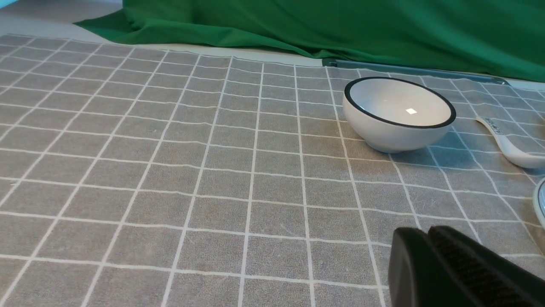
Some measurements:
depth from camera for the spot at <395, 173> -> 38.4cm.
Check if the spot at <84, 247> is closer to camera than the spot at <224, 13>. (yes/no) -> Yes.
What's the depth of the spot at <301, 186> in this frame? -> 35.2cm.
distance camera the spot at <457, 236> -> 10.4cm.
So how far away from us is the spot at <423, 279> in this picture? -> 8.9cm.
